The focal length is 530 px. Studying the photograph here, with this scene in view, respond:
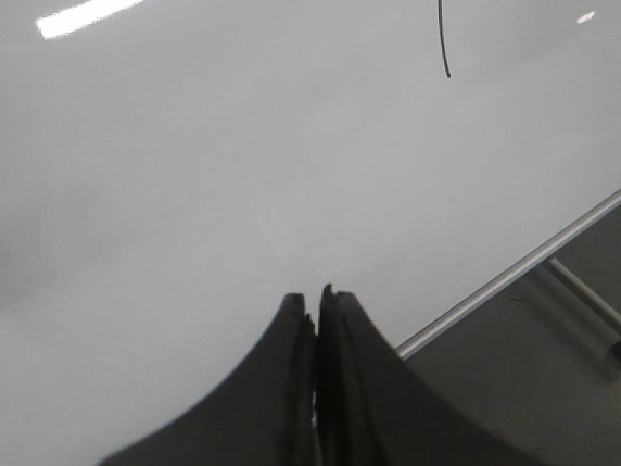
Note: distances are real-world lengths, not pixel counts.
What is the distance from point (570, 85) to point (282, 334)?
1.632ft

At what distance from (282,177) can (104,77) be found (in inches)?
5.44

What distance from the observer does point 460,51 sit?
436mm

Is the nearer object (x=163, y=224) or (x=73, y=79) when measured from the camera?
(x=73, y=79)

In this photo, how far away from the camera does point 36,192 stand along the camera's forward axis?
0.328 metres

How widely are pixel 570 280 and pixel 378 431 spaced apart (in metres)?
1.318

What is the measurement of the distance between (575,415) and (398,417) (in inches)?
48.51

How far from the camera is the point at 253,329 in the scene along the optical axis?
425 millimetres

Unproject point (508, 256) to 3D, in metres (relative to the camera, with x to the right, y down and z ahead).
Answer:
(0.198, 0.024, 0.530)

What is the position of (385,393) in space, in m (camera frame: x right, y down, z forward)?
(0.011, 0.023, 0.079)

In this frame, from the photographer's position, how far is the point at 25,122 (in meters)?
0.314

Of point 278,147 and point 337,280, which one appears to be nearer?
point 278,147

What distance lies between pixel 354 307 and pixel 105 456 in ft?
1.170

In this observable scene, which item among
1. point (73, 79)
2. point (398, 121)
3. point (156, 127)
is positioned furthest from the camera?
point (398, 121)

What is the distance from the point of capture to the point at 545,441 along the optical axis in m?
1.098

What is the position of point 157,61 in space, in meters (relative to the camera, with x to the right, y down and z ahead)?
(-0.096, -0.109, 0.336)

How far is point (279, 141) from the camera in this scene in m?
0.390

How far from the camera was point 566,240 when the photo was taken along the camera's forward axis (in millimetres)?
550

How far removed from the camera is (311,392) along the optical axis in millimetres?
94

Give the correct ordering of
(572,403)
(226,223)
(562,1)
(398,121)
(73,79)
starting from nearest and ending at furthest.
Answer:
(73,79) < (226,223) < (398,121) < (562,1) < (572,403)

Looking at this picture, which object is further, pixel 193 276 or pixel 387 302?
pixel 387 302

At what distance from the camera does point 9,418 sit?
14.11 inches

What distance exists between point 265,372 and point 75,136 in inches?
11.37
